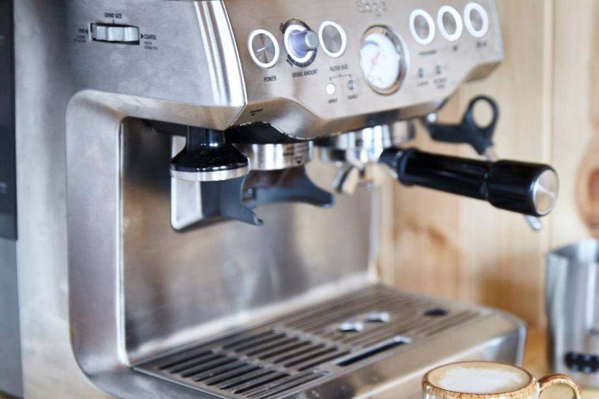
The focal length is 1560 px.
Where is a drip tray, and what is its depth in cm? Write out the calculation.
Pixel: (309, 346)
Edges: (133, 368), (483, 311)
Size in the image = √((483 - 133)² + (368 - 311)²) = 355 px
Physical size ≈ 26.7 cm
Depth = focal length · physical size / size in the image = 1560 · 26.7 / 355 = 117.3 cm
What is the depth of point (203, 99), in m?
0.981
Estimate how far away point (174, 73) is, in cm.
98.7
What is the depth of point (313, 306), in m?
1.270
